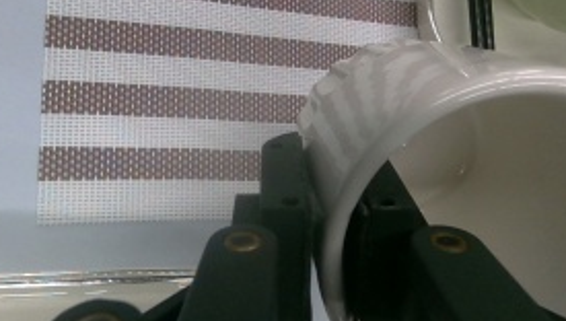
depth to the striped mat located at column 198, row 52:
166 mm
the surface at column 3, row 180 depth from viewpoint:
144 mm
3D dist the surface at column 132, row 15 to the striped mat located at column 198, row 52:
27 mm
